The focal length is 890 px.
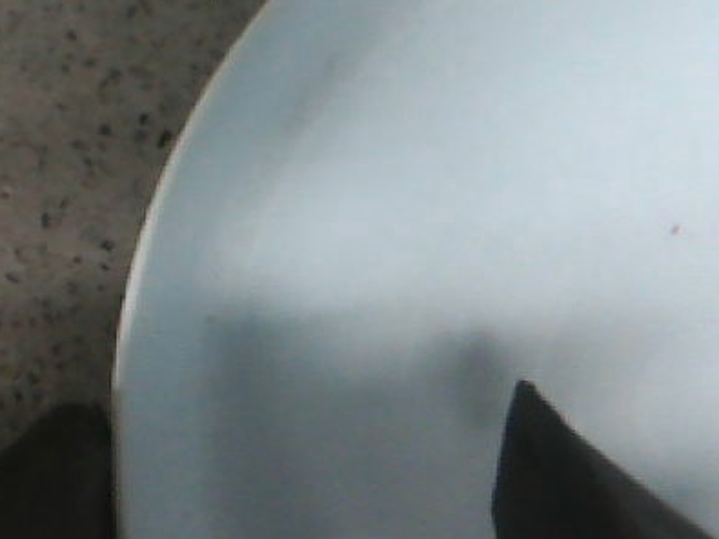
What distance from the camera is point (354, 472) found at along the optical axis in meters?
0.139

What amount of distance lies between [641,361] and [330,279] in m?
0.050

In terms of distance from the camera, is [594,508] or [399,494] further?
[399,494]

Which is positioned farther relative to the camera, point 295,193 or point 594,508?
point 295,193

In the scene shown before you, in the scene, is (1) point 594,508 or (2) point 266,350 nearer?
(1) point 594,508

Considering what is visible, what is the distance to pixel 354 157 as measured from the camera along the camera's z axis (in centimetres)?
13.9

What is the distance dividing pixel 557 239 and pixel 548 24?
0.033 meters

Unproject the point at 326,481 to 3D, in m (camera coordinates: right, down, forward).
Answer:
(-0.005, 0.033, 0.138)

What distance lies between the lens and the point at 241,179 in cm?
13.2

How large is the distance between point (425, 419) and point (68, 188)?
6.6cm

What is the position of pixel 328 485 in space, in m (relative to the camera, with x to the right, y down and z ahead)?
(-0.005, 0.033, 0.138)

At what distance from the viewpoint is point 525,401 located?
0.393ft

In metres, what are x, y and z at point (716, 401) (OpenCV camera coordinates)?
(0.056, 0.021, 0.144)

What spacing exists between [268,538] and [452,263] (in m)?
0.051

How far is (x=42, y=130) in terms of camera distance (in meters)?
0.138

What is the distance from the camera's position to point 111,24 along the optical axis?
0.139 metres

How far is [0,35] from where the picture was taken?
13.8 cm

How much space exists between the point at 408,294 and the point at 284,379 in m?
0.024

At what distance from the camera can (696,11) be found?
145 millimetres

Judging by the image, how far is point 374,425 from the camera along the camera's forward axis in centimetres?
13.9

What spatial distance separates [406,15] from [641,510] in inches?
3.11
